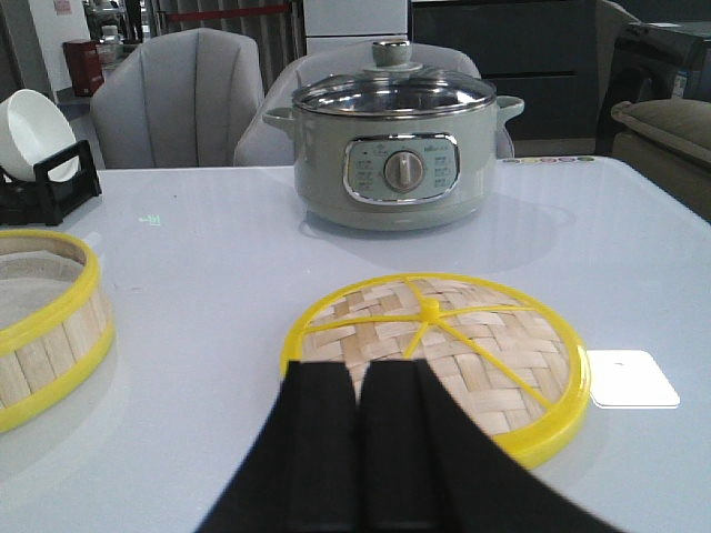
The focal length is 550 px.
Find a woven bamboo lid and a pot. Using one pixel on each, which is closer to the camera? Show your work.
Woven bamboo lid: pixel (507, 358), depth ≈ 36.3 cm
Pot: pixel (393, 138), depth ≈ 54.8 cm
Comparison: 36.3 < 54.8
Answer: woven bamboo lid
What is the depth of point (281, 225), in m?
0.660
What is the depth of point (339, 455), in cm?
8.4
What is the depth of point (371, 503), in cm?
7.7
